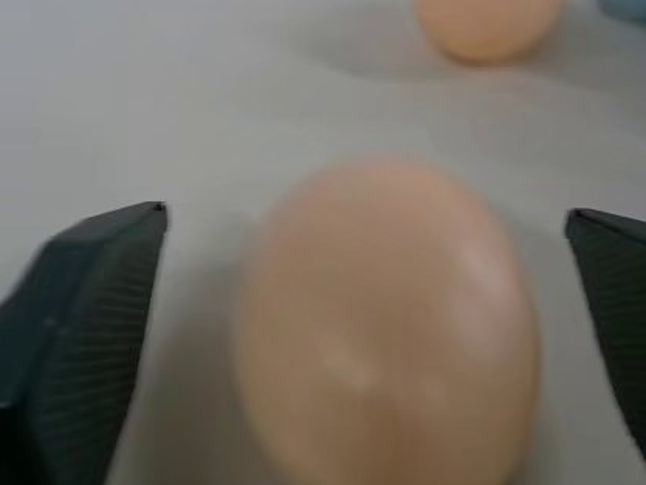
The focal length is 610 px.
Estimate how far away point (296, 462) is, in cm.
7.4
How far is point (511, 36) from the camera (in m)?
0.166
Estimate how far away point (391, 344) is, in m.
0.076
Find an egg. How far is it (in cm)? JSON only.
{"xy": [386, 341], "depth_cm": 7.6}
